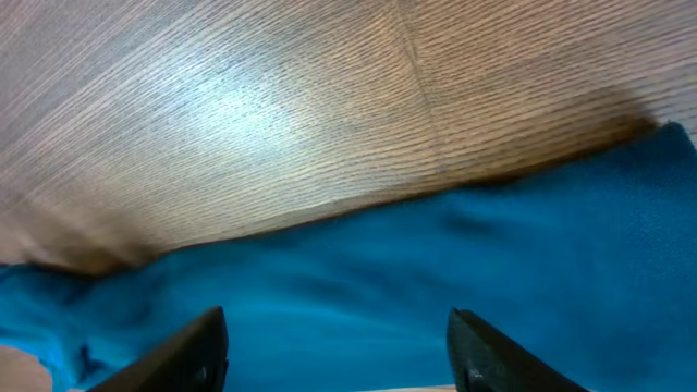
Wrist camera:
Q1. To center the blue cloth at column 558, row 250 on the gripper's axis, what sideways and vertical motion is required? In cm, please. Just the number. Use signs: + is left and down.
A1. -10.0, 2.1

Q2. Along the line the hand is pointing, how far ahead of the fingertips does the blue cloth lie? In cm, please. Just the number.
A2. 6.8

